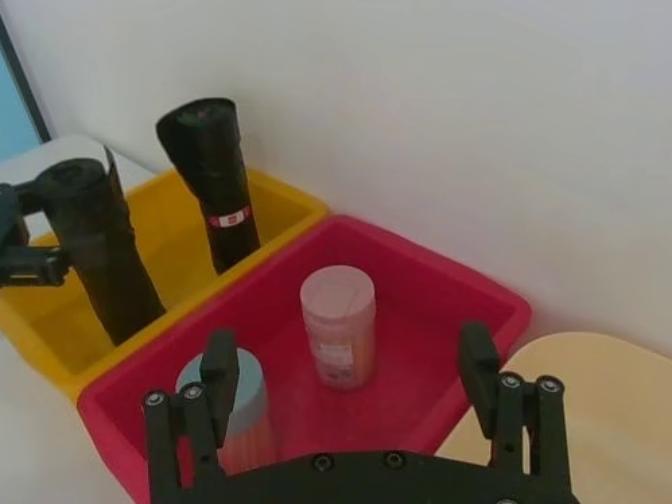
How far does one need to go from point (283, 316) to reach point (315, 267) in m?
0.047

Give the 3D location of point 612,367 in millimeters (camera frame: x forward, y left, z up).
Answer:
(318, -163, -68)

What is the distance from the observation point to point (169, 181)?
512 millimetres

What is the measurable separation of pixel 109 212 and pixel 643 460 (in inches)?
14.51

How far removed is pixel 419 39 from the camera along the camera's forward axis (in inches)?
12.35

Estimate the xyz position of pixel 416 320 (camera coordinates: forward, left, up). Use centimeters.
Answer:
(42.1, -6.3, -5.3)

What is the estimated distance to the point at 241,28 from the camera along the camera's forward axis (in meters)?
0.415

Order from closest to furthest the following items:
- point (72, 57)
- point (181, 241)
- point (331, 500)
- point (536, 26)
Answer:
point (331, 500)
point (536, 26)
point (181, 241)
point (72, 57)

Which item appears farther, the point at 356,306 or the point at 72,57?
the point at 72,57

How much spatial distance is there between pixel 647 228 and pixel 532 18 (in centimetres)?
12.6

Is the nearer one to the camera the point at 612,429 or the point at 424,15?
the point at 424,15

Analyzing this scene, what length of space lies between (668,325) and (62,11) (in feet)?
2.236

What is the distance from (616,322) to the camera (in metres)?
0.325

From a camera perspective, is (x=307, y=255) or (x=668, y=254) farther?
(x=307, y=255)

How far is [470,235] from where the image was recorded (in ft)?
1.206

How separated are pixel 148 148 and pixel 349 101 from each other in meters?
0.353

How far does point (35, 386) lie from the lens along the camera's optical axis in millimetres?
412

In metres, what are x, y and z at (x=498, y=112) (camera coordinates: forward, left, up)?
(0.304, -0.094, 0.081)

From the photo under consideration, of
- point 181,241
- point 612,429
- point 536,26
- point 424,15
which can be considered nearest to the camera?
point 536,26

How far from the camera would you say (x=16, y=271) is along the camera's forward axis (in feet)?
1.008

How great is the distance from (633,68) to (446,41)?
0.102 metres

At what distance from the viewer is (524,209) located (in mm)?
328

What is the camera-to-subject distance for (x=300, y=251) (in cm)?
41.3
